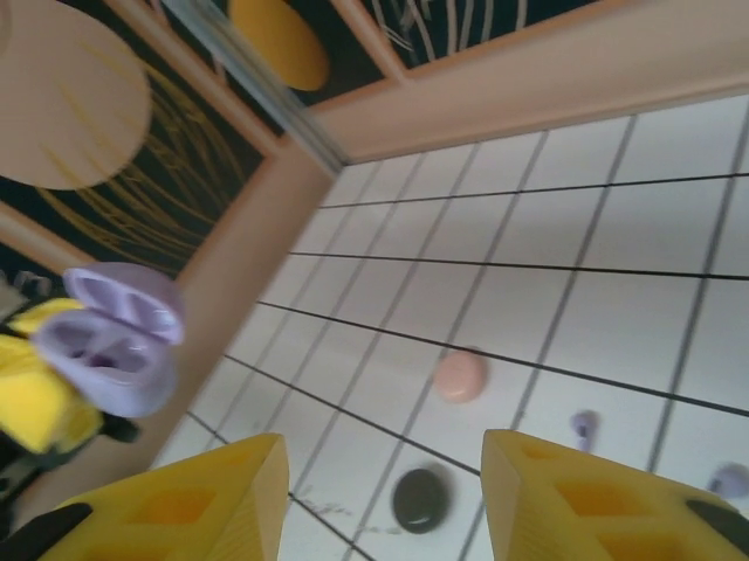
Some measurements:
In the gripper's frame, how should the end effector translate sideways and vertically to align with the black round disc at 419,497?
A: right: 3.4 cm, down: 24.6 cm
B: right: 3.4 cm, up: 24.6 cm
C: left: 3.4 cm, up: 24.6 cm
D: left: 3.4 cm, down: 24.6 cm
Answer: A
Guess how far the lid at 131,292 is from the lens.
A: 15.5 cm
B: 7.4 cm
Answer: A
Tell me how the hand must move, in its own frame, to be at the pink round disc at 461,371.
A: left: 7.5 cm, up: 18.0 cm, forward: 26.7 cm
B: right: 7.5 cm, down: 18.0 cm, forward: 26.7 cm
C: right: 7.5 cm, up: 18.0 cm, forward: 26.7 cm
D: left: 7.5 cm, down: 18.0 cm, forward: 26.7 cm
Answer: B
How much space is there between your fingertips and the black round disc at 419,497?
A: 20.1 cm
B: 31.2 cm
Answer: B
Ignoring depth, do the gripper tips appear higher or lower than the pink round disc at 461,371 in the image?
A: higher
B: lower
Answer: B
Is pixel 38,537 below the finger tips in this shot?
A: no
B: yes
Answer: B
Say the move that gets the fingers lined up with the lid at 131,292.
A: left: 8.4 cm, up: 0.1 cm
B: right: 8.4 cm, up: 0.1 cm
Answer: A
